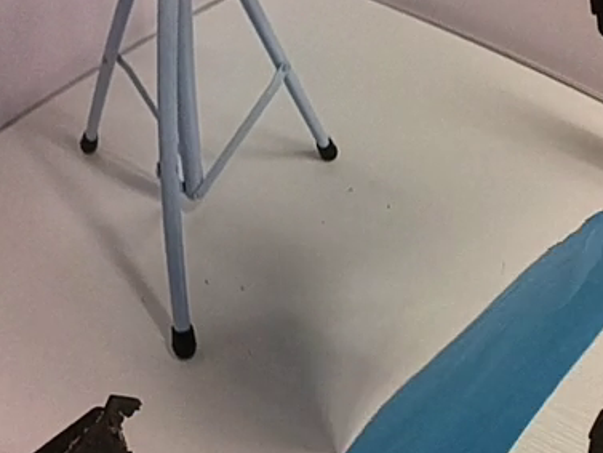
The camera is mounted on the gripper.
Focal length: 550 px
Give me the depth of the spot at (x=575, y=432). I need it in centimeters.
39.6 centimetres.

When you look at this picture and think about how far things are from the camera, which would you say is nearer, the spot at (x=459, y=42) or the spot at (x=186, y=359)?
The spot at (x=186, y=359).

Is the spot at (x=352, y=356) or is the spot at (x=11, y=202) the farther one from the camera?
The spot at (x=11, y=202).

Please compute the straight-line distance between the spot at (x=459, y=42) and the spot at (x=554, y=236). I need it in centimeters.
38.6 centimetres.

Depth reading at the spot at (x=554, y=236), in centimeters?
53.6 centimetres.

